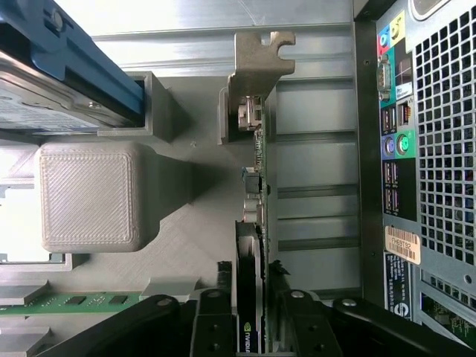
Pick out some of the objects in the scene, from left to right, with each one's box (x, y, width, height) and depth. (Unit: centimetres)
green RAM stick: [0, 292, 141, 25], 19.7 cm
gray rounded box: [35, 142, 127, 111], 7.2 cm

